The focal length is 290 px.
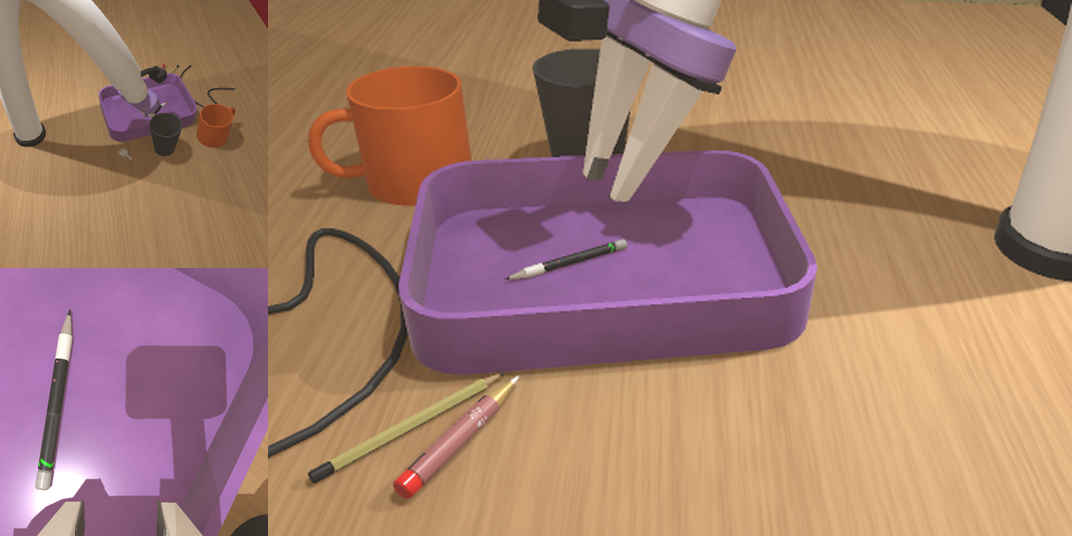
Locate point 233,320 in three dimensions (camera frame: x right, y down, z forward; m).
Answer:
(0.058, -0.047, 0.174)

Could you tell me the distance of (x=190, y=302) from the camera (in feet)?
0.571

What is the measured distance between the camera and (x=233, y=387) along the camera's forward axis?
0.168m

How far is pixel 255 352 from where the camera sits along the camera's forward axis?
16.9 centimetres

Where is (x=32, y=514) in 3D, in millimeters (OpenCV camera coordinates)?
(-53, 58, 148)

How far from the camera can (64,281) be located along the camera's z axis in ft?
0.557

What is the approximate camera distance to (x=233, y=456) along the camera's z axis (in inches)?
4.88

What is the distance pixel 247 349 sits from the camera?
0.565 ft

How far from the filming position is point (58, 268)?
0.171 metres

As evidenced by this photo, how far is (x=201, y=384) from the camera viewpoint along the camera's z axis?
0.547ft

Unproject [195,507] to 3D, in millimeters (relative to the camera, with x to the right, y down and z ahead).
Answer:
(28, 48, 134)

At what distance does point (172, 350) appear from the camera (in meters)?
0.168
